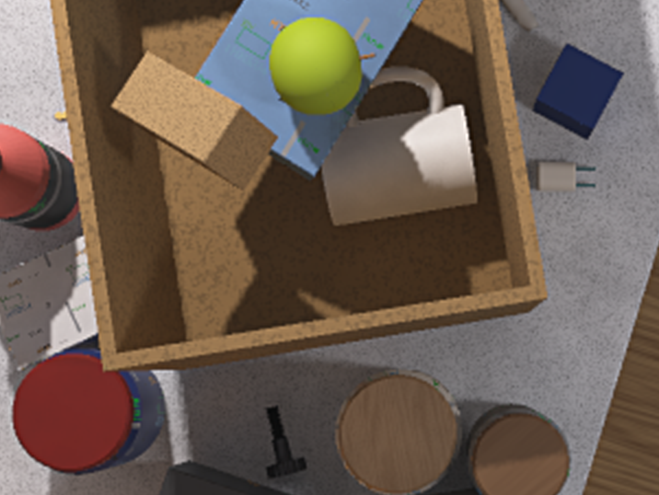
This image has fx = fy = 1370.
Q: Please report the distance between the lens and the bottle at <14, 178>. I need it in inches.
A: 36.5 in, roughly.
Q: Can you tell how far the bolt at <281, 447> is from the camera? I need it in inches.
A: About 39.3 in.
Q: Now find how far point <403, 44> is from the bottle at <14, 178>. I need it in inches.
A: 11.8 in or so.
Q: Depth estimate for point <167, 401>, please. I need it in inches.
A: 40.5 in.
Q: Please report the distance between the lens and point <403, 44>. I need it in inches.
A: That's 40.7 in.
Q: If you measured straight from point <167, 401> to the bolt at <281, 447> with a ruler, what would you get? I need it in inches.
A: Just about 3.7 in.
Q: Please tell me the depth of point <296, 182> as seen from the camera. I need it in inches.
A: About 40.6 in.
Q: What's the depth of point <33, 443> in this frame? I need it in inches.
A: 36.7 in from the camera.
